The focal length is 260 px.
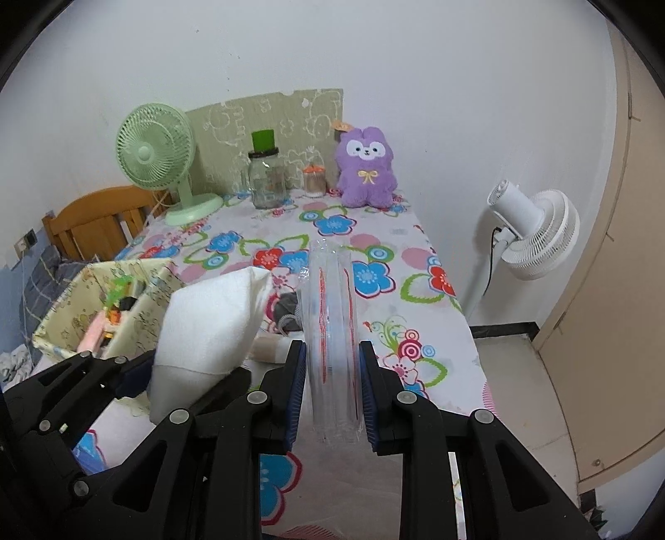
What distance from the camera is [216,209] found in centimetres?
60.9

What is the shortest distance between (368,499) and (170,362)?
181 millimetres

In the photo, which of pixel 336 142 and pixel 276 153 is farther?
pixel 336 142

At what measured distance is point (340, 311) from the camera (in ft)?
0.385

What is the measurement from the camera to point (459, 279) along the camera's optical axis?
87.6cm

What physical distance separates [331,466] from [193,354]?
6.16 inches

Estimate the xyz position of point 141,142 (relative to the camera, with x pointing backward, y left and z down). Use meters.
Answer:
(-0.370, 0.404, -0.305)

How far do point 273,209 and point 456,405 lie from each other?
1.762 feet

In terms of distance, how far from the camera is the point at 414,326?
0.295 metres

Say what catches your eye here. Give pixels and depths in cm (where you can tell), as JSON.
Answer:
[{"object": "clear zip bag", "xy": [331, 316]}, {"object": "purple plush toy", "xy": [366, 168], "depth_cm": 52.9}]

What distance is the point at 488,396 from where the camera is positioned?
0.213m

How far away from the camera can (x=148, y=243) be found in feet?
1.635

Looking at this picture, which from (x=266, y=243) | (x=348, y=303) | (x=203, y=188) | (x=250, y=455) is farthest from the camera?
(x=203, y=188)

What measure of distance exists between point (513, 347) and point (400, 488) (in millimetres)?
1276

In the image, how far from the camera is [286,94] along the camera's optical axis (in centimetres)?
51.8

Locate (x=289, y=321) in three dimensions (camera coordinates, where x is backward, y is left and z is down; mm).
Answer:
(-271, 44, 39)

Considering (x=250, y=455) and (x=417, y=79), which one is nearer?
(x=250, y=455)

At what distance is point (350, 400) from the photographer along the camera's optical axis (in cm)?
9.1
